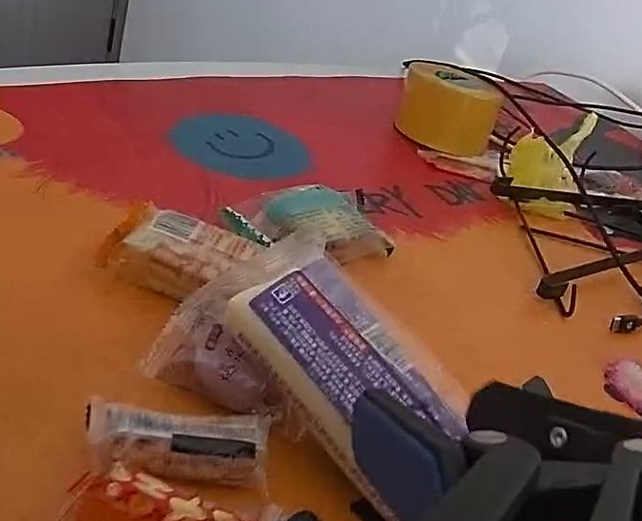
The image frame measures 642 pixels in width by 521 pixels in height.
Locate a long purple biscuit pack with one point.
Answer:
(330, 348)

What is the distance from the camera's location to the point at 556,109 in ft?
2.462

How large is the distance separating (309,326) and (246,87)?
339 millimetres

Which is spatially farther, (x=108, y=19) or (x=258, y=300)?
(x=108, y=19)

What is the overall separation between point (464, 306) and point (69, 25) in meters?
1.820

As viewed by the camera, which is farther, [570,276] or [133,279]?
[570,276]

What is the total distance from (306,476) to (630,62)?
0.741 m

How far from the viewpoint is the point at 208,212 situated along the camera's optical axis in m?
0.380

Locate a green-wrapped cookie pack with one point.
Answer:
[316,215]

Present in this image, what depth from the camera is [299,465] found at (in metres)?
0.256

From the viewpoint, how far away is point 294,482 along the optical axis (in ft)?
0.821

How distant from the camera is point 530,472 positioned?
0.306 feet

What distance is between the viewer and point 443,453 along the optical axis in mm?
115

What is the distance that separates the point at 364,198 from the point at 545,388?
0.170m

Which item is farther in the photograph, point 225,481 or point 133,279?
point 133,279

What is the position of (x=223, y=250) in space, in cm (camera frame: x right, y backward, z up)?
(-4.4, -31.5, 0.4)

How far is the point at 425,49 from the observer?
1.066 metres

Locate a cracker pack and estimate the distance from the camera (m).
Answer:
(178, 248), 0.306 m

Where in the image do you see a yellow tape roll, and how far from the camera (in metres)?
(449,106), 0.524 metres

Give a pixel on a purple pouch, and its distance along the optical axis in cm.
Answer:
(216,348), 26.4 cm

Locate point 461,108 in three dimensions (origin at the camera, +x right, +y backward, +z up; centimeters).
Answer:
(10.9, -52.3, 11.2)

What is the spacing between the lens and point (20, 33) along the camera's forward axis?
178.8cm

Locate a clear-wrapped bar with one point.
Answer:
[178, 438]
